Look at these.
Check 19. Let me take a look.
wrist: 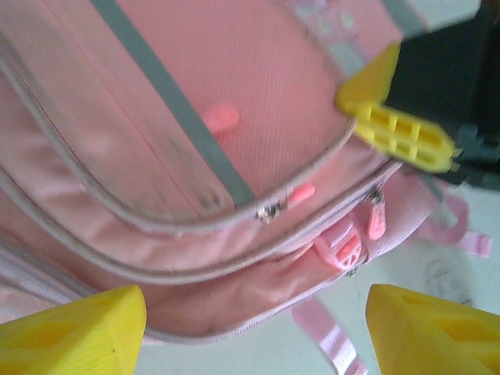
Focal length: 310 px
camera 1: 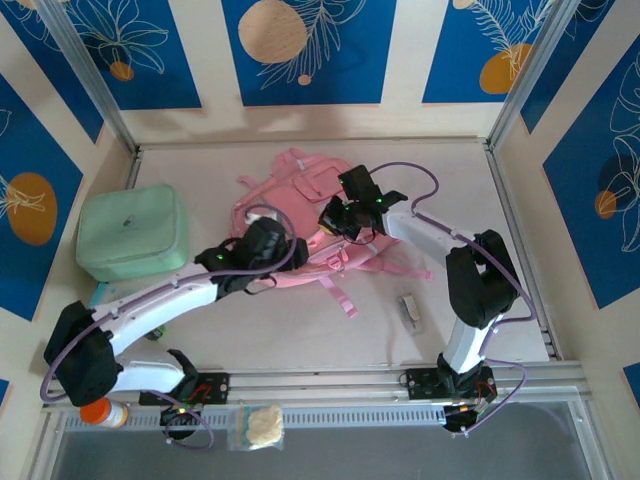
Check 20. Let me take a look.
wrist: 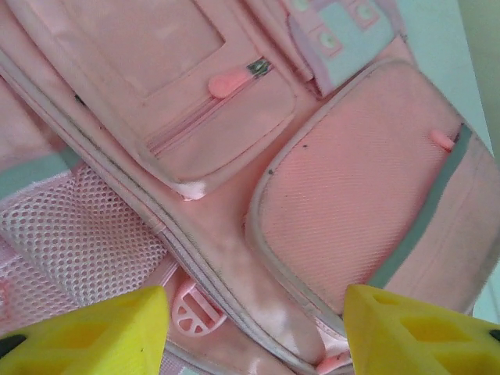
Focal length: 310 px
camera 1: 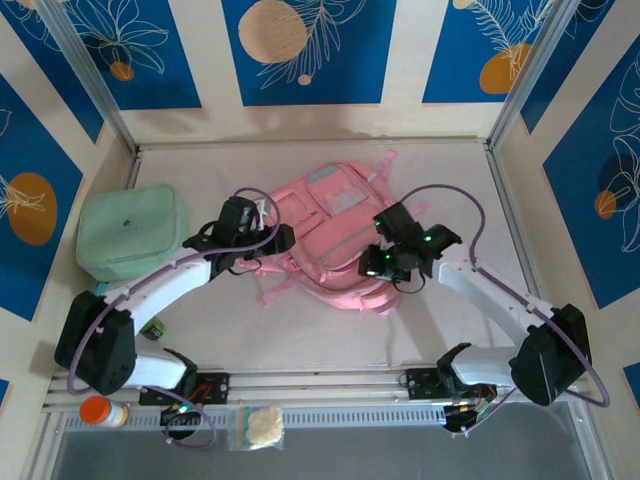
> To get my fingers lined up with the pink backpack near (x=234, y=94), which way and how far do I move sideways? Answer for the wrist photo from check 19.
left 0.4 inches
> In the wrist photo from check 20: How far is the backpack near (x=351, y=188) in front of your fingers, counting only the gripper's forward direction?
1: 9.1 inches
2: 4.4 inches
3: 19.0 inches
2
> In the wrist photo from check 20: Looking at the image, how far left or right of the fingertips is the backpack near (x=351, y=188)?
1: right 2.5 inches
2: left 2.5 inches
1
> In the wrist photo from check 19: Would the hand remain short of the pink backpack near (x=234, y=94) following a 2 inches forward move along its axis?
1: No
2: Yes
2
